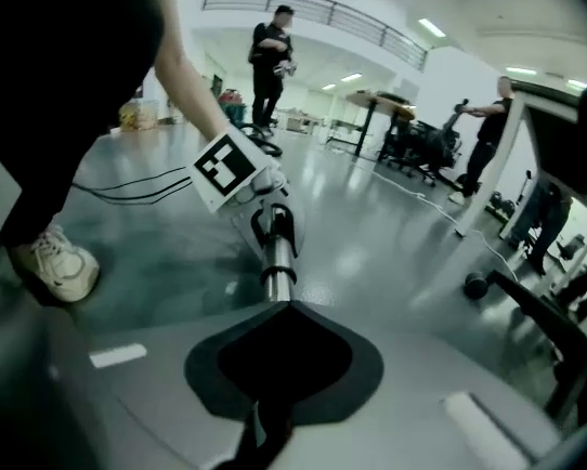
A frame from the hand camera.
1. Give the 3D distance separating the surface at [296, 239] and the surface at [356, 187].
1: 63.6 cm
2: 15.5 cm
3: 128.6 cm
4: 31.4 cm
1: 63.6 cm
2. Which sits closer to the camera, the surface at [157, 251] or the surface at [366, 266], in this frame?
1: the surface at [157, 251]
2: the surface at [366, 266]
1: the surface at [157, 251]
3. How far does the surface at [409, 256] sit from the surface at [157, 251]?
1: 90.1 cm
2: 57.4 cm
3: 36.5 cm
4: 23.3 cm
2: 57.4 cm
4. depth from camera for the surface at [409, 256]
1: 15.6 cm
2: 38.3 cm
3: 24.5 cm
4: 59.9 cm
2: 38.3 cm
